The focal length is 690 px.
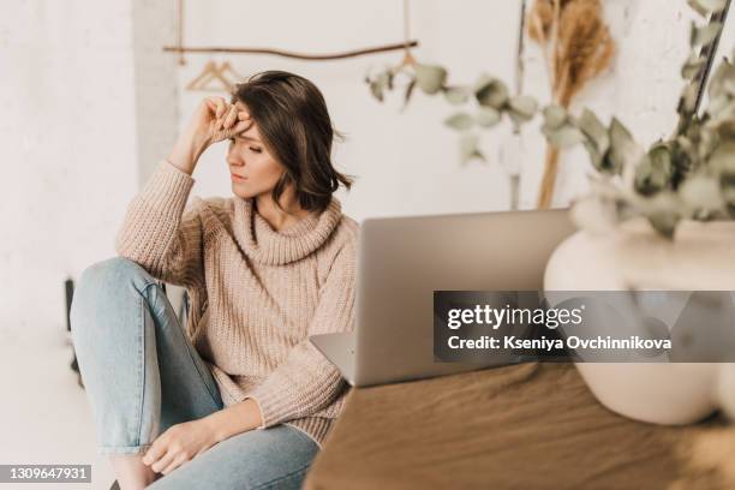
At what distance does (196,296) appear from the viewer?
4.43 feet

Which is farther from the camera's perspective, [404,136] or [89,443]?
[404,136]

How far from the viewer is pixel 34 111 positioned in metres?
2.51

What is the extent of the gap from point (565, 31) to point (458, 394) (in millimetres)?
1898

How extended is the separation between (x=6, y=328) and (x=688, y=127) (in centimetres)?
266

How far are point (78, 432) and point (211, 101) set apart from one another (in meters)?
1.10

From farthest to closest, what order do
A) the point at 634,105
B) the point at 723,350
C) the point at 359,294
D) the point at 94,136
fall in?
the point at 94,136 > the point at 634,105 > the point at 359,294 > the point at 723,350

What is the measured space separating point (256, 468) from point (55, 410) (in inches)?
50.6

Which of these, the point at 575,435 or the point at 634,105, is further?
the point at 634,105

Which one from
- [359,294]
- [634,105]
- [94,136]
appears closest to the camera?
[359,294]

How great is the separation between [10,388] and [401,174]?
59.2 inches

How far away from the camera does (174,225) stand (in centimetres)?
120

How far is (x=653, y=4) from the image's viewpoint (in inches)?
65.7

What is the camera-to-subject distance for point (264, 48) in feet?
8.52

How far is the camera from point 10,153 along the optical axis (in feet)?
8.38

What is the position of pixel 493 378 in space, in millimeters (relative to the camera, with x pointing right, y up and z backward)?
(124, -132, -681)

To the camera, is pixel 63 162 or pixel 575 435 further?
pixel 63 162

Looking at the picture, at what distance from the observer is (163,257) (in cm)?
120

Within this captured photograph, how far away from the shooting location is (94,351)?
1087 millimetres

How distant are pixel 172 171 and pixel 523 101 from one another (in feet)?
2.73

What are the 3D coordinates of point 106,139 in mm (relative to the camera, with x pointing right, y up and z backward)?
(-911, 367, -2402)

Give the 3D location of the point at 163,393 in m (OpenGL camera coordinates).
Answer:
(-0.36, -0.26, -1.22)

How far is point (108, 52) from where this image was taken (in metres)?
2.36
